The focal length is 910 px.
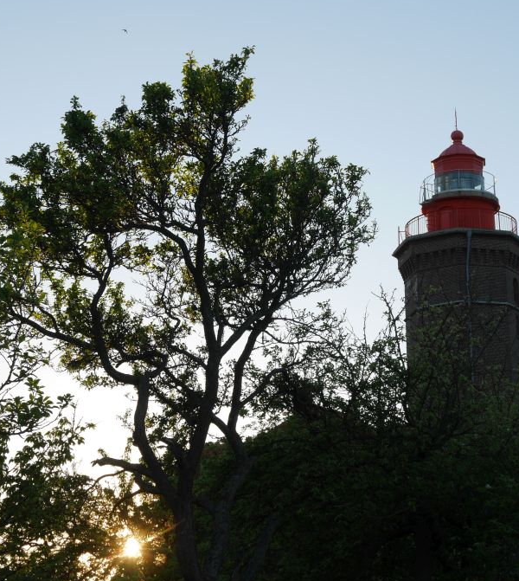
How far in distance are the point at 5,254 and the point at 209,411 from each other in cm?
646

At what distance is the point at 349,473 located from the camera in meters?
22.0

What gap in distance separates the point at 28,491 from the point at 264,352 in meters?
8.53

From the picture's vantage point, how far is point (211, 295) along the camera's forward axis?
22.9 m

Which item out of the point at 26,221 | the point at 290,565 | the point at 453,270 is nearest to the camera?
the point at 26,221

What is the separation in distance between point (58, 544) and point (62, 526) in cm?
73

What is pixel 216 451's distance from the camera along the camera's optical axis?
86.7ft

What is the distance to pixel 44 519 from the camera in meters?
16.7

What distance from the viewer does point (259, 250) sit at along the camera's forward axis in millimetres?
22141

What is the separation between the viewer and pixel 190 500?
20.2 m

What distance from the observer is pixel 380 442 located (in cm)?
2198

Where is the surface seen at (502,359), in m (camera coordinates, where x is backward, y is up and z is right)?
(-38.59, -2.95, 10.38)

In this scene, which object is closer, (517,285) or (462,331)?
(462,331)

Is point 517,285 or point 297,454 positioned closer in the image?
point 297,454

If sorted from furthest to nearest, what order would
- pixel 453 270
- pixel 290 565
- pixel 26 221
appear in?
pixel 453 270, pixel 290 565, pixel 26 221

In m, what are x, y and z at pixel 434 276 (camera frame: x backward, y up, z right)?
(-42.74, 0.65, 8.25)

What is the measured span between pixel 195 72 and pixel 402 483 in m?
10.8

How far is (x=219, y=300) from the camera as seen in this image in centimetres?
2250

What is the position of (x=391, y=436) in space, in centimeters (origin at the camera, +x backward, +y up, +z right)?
(-2197, -353, 319)

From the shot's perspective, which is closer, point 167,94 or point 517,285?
point 167,94

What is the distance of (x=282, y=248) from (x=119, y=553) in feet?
26.3

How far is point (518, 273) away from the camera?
144 feet

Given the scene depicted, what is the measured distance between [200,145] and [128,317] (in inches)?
179
